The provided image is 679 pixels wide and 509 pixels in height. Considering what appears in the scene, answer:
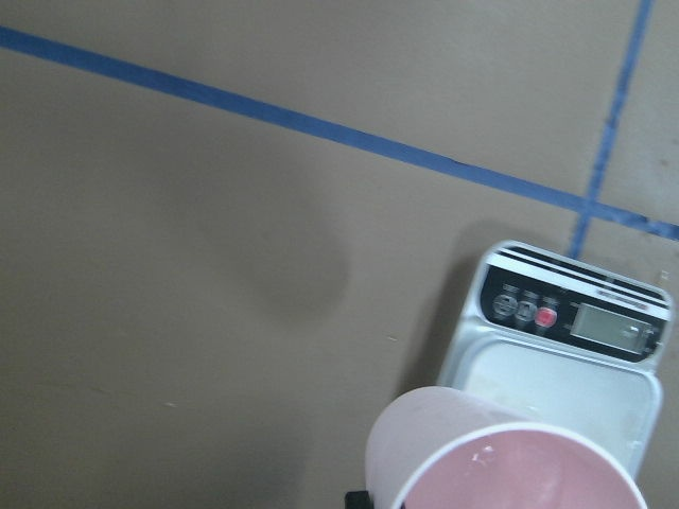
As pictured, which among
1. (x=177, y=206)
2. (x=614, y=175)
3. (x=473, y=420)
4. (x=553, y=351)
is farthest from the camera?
(x=614, y=175)

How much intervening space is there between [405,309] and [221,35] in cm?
18.6

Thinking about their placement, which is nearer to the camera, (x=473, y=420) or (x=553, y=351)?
(x=473, y=420)

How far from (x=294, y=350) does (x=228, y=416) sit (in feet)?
0.17

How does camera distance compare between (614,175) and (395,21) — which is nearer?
(395,21)

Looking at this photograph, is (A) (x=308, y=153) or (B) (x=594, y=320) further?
(B) (x=594, y=320)

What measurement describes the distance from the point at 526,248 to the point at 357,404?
5.50 inches

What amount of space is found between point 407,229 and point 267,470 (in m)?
0.17

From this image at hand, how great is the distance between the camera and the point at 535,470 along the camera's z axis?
21.2 cm

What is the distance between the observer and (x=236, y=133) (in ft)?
0.88

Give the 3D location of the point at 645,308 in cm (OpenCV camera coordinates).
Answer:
(19.7, 3.3, 31.7)

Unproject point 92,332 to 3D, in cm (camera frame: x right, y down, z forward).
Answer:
(-13.2, 4.0, 26.4)

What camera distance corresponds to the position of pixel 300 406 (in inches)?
11.60

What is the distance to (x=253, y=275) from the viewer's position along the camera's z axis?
0.918 feet

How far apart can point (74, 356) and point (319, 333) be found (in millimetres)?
133

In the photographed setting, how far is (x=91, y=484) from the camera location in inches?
10.75

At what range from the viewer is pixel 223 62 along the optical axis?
264 millimetres

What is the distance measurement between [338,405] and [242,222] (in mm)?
125

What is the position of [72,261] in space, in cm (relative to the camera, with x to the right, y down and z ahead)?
(-14.0, 0.2, 25.8)

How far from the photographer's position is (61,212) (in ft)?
0.83

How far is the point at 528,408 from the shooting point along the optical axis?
11.45 inches

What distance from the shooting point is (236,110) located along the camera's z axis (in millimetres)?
268

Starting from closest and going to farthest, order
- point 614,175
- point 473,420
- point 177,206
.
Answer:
point 473,420 → point 177,206 → point 614,175
